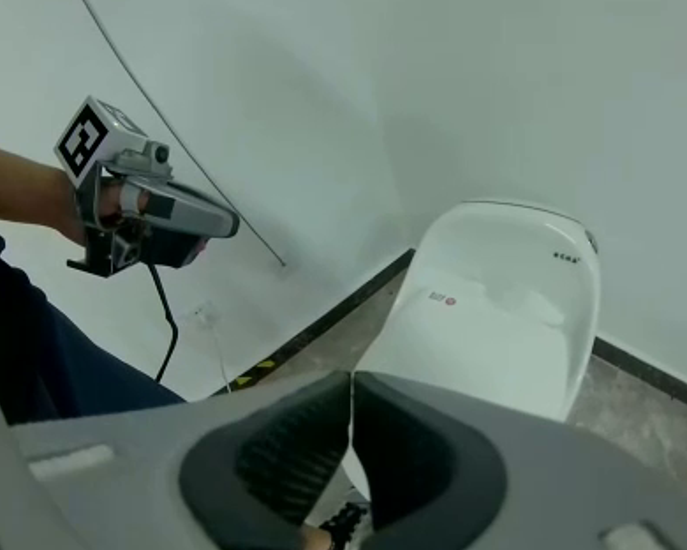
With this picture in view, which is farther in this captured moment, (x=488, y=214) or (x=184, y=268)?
(x=184, y=268)

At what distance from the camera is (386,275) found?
50.10 inches

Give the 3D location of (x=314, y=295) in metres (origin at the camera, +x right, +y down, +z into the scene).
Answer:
(-0.118, 0.084, 1.085)

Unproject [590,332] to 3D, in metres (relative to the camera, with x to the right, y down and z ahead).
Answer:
(0.429, 0.115, 0.363)

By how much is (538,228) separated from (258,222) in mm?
773

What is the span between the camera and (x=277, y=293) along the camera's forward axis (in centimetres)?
98.4

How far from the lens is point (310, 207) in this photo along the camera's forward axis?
3.027ft

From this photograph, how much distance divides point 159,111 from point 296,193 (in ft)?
1.601

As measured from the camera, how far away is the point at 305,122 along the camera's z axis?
30.61 inches

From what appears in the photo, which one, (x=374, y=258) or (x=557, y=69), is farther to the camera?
(x=374, y=258)

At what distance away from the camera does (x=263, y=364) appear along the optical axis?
102.2cm

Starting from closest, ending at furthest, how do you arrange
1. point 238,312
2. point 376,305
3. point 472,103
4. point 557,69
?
point 557,69
point 472,103
point 238,312
point 376,305

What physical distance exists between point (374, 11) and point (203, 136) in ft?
2.255

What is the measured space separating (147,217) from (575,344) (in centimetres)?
63.5

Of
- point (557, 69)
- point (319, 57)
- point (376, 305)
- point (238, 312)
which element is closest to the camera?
point (557, 69)

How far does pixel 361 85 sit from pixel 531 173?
2.137 feet

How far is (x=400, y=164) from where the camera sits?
3.203ft

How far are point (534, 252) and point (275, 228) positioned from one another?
29.66 inches

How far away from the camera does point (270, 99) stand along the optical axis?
688 millimetres

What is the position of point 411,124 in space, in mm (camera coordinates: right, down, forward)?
(237, -522, 817)

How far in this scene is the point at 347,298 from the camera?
119.2 cm

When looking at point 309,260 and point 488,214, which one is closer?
point 488,214

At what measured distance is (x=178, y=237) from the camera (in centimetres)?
23.6
